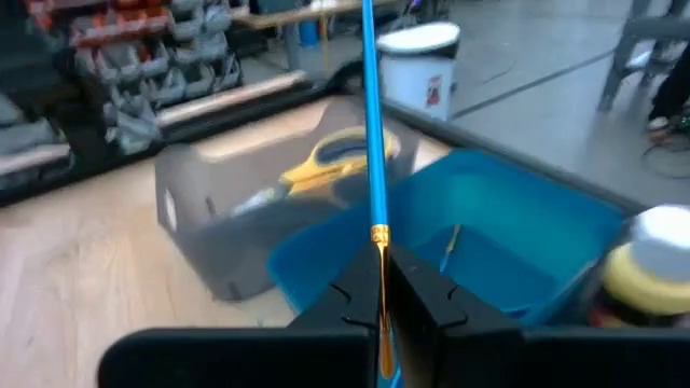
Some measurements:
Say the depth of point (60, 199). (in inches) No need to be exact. 17 inches
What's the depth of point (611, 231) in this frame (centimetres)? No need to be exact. 20 centimetres
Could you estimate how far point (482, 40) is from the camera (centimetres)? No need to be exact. 387 centimetres
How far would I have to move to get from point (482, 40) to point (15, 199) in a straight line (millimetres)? 4322 millimetres
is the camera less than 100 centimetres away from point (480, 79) No
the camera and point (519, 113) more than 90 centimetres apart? Yes
